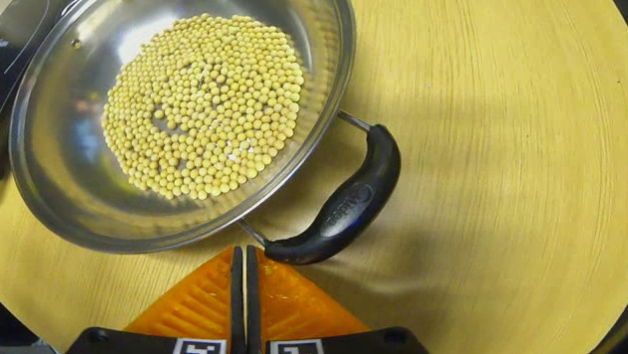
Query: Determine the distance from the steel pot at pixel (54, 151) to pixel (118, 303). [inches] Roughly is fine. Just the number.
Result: 6
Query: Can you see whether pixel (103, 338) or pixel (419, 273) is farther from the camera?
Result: pixel (419, 273)
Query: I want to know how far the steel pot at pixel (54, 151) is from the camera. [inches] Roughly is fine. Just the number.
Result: 7
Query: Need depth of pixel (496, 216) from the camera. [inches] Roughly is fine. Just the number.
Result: 7
